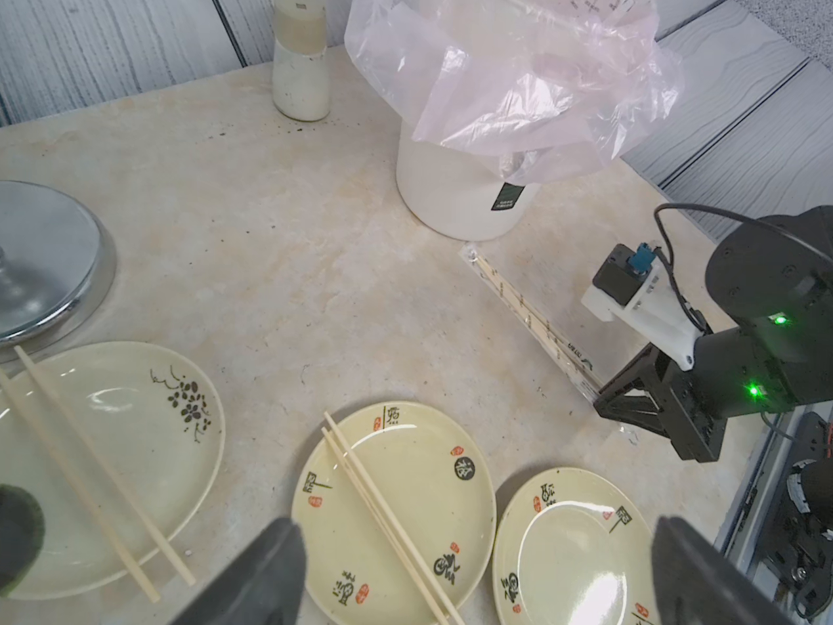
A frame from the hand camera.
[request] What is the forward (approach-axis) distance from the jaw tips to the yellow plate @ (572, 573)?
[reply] Approx. 15.2cm
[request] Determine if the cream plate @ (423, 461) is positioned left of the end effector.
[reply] Yes
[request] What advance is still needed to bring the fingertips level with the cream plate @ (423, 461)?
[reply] Approx. 19.5cm
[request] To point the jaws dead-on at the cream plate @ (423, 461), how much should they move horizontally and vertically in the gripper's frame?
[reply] Left by 3.5cm, down by 19.3cm
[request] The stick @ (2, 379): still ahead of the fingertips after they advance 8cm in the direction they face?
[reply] Yes
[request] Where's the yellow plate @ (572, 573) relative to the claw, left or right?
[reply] Right
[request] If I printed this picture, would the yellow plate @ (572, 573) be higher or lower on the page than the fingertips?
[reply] Lower
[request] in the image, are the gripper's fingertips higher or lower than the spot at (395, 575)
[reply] Higher
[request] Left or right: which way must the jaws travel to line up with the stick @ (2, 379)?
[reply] Left
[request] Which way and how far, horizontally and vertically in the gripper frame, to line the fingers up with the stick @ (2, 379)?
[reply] Left by 30.6cm, down by 9.5cm
